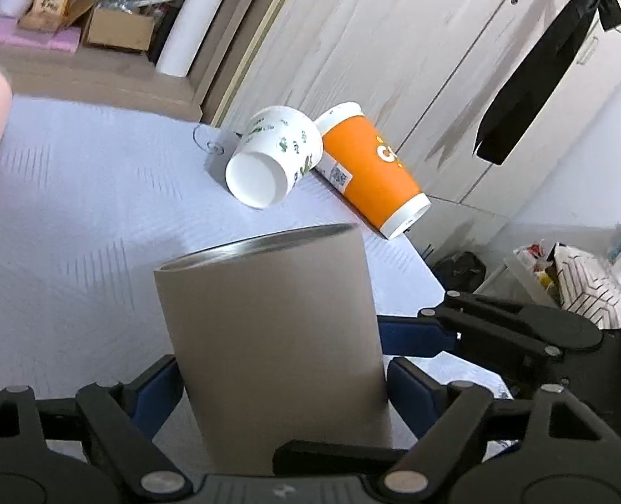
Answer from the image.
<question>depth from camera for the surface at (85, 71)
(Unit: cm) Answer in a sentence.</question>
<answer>From the viewpoint of this photo, the surface at (85, 71) is 52.3 cm away.</answer>
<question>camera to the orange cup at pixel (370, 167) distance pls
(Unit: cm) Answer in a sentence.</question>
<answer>From the lens, the orange cup at pixel (370, 167) is about 39.7 cm away.</answer>
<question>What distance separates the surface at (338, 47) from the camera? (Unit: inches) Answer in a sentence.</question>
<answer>The camera sees the surface at (338, 47) at a depth of 23.6 in.</answer>
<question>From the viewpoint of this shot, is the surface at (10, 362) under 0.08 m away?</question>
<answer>No.</answer>
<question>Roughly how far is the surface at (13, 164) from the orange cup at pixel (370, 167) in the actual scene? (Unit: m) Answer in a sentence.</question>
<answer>The estimated distance from the orange cup at pixel (370, 167) to the surface at (13, 164) is 0.312 m.</answer>
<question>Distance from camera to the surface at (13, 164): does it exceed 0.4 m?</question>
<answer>No.</answer>
